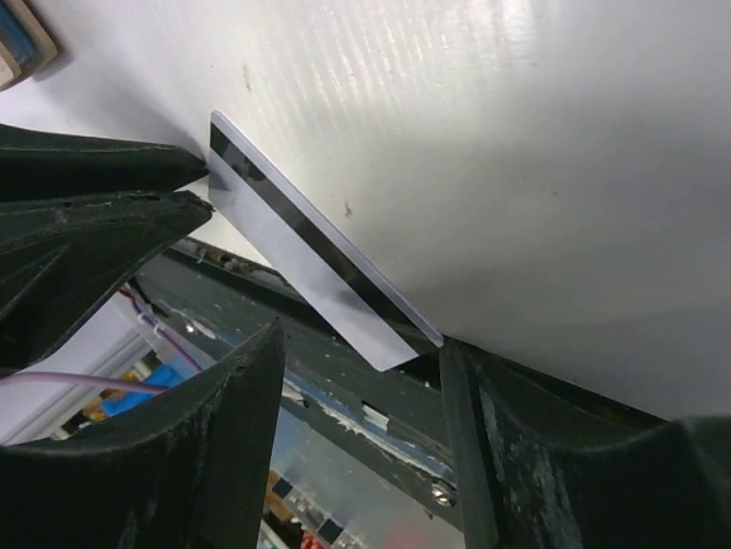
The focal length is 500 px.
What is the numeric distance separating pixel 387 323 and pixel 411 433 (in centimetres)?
7.7

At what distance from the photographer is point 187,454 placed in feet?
0.25

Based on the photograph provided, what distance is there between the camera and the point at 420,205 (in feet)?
0.32

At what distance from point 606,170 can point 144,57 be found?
125 millimetres

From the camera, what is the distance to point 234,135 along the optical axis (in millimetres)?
131

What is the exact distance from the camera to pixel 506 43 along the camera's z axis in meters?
0.06

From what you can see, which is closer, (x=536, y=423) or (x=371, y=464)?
(x=536, y=423)

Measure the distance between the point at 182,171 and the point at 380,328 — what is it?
0.08 meters

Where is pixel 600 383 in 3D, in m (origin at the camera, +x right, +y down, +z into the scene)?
(0.046, 0.022, 0.096)

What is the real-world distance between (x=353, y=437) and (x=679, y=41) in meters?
0.24

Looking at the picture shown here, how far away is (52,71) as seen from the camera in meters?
0.20

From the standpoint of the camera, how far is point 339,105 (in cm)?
9.3

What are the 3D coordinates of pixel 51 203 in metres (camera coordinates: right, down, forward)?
(-0.081, -0.018, 0.129)

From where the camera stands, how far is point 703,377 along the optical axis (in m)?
0.08

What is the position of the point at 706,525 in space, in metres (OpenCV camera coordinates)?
(0.024, 0.017, 0.033)

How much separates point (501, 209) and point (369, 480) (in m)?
0.27

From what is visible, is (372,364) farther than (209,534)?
Yes

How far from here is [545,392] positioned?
89 mm

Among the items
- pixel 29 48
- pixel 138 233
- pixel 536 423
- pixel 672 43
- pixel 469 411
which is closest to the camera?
pixel 672 43

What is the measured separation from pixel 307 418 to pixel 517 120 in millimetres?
277

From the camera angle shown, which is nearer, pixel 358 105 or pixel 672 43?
pixel 672 43

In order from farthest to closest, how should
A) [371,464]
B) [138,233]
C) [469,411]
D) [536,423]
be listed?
[371,464], [138,233], [469,411], [536,423]

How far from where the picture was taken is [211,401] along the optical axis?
0.09m
